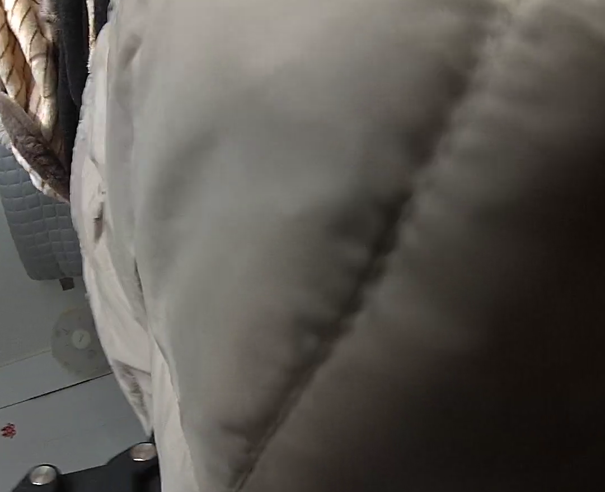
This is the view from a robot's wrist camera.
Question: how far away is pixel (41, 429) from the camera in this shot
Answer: Around 1.45m

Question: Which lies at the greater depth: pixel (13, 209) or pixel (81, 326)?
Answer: Pixel (81, 326)

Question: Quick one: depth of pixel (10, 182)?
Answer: Around 1.10m

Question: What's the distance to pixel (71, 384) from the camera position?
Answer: Around 1.74m

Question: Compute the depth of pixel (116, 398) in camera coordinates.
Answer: Around 1.82m

